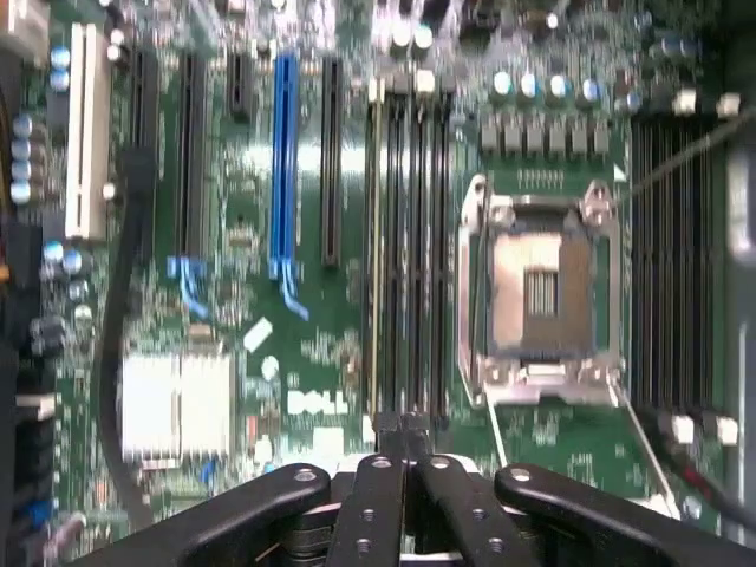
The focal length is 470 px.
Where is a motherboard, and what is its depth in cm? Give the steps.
Position in the image: (392, 219)
Edge pixels: (43, 279), (721, 279)
Span in the image = 721 - 43 = 678 px
Physical span ≈ 30.5 cm
Distance = focal length × physical span / span in the image = 470 × 30.5 / 678 = 21.1 cm
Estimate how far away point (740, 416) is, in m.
0.211
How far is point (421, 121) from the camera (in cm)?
20.7
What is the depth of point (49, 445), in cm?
19.6
